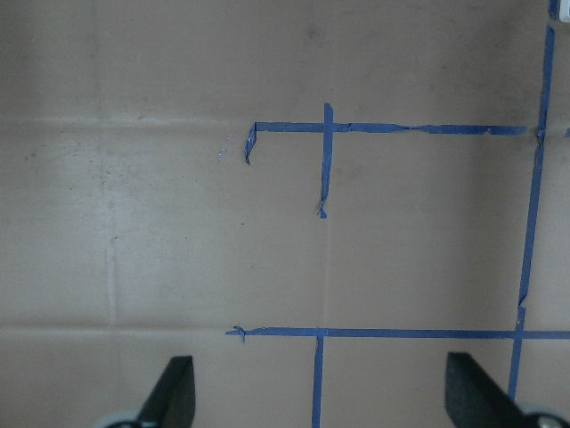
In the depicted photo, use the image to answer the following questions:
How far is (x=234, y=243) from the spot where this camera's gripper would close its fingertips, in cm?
33.0

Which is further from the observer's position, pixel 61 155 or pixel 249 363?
pixel 249 363

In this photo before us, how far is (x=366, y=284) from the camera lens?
1.608 ft

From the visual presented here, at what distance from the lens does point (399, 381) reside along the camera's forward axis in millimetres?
510

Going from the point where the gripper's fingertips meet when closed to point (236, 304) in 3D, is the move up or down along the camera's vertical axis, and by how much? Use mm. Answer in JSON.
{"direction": "down", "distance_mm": 50}

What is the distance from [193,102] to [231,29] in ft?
0.284

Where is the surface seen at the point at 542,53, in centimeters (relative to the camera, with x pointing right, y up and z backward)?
(28.0, 17.6, -45.0)

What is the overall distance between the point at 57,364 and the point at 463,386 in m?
0.519

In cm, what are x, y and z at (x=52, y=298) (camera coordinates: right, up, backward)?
(-27.8, -10.0, -49.1)

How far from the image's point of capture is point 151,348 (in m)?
0.502

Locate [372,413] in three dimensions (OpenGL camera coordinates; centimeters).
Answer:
(10.7, -24.8, -51.7)

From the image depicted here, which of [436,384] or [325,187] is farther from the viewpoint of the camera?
[436,384]

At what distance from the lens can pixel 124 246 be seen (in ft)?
1.579

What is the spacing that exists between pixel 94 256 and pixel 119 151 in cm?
12.7

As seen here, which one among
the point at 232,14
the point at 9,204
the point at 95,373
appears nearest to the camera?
the point at 232,14

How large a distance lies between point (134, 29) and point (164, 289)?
0.954 feet

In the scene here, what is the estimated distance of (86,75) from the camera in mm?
451

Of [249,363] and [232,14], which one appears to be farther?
[249,363]

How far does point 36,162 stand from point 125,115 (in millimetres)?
115

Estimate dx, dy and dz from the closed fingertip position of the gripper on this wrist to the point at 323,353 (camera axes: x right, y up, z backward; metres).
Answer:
(0.033, -0.112, -0.344)

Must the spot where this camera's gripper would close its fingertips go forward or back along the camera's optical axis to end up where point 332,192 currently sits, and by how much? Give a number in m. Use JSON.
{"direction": "forward", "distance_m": 0.312}

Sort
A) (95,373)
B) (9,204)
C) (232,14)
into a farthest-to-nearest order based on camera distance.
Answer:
(95,373) → (9,204) → (232,14)

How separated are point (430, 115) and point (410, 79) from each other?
1.78 inches

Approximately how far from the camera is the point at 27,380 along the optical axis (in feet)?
1.667

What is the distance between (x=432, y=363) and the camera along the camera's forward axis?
506 mm

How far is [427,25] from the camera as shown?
0.445 meters

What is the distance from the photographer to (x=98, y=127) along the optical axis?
460 millimetres
